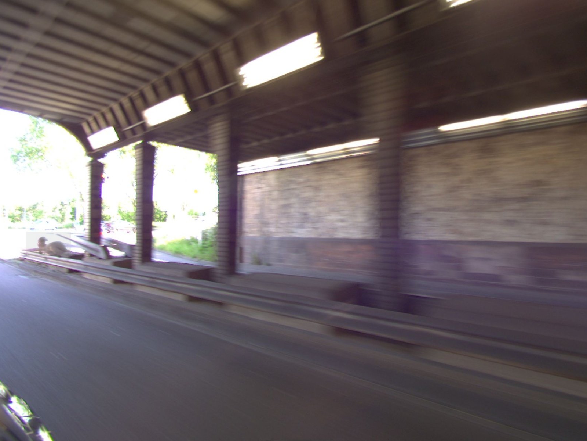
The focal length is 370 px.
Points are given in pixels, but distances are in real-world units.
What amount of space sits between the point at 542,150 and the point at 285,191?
857cm

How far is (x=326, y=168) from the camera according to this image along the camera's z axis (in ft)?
43.0

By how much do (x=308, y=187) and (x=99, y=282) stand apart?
7.41 meters

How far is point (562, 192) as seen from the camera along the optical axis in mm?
8347

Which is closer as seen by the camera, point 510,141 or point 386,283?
point 510,141

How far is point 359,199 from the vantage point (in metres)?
12.1

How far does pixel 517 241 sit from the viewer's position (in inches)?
352

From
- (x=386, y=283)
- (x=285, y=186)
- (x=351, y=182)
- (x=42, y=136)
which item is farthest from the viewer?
(x=42, y=136)

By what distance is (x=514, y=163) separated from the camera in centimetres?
904

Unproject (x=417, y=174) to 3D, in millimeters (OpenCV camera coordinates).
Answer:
(3710, -1343, 10777)

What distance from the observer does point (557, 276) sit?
8229 mm

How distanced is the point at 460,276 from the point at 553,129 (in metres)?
4.09

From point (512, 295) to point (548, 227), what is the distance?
5.87 feet

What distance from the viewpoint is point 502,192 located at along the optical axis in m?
9.19

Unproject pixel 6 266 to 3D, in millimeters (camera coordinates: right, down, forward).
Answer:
(-11900, 1865, 15597)

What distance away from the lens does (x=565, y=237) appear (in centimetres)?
828

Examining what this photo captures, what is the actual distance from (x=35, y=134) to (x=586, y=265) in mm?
77468

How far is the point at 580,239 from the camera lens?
810cm

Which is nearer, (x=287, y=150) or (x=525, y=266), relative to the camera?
(x=525, y=266)

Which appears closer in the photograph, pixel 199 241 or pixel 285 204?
pixel 285 204

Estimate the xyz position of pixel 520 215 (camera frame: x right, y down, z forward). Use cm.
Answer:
(564, -13, 893)

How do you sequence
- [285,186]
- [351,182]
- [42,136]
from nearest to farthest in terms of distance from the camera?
[351,182]
[285,186]
[42,136]

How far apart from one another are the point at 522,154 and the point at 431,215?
2697 millimetres
